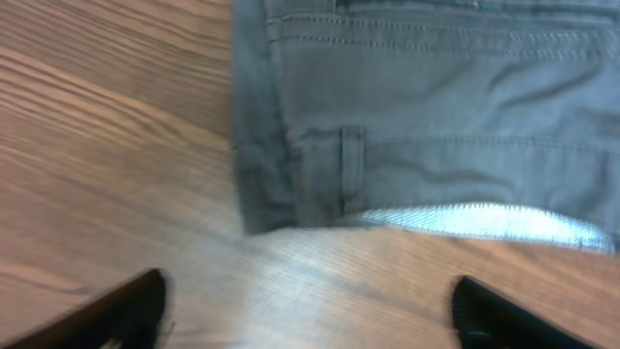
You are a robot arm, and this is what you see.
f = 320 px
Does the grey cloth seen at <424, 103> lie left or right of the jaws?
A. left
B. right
B. right
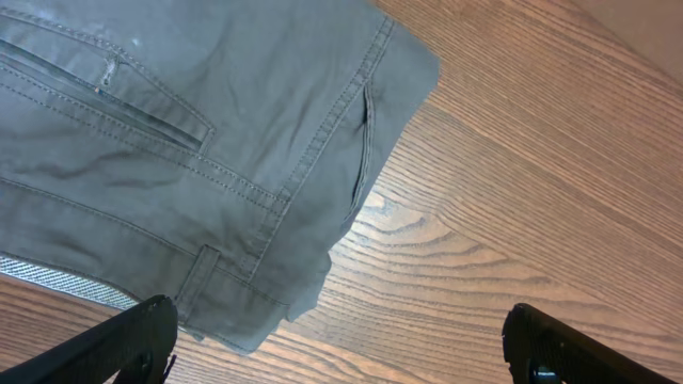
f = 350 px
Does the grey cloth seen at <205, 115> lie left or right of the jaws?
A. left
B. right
A. left
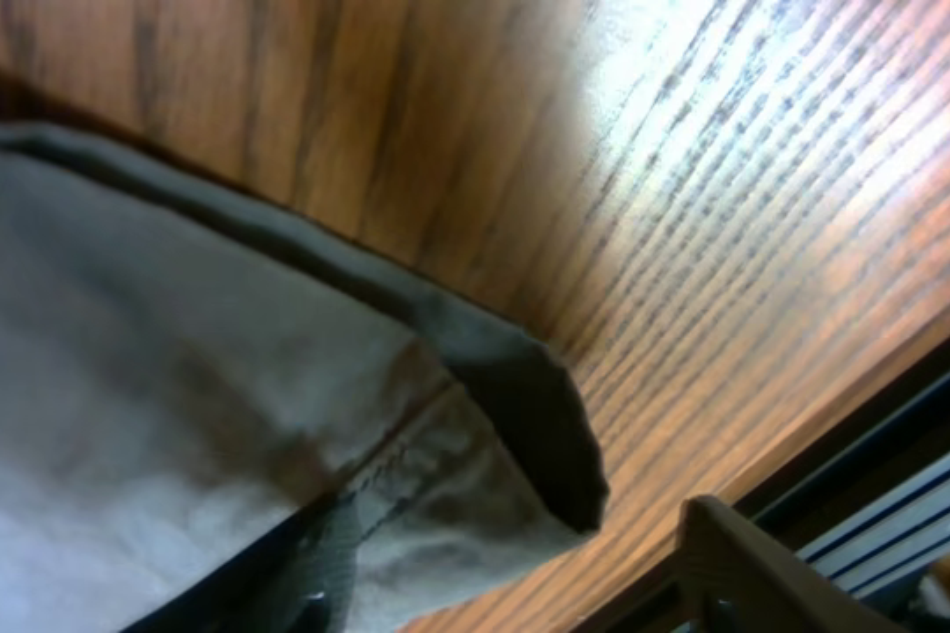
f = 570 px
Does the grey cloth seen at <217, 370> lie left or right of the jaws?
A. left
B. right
A. left
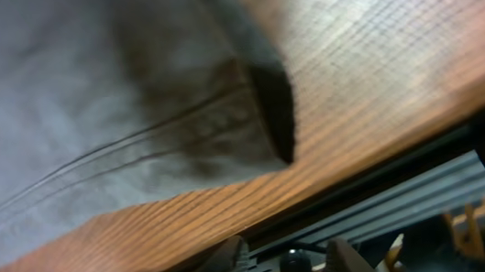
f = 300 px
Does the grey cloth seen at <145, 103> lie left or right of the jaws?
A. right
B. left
B. left
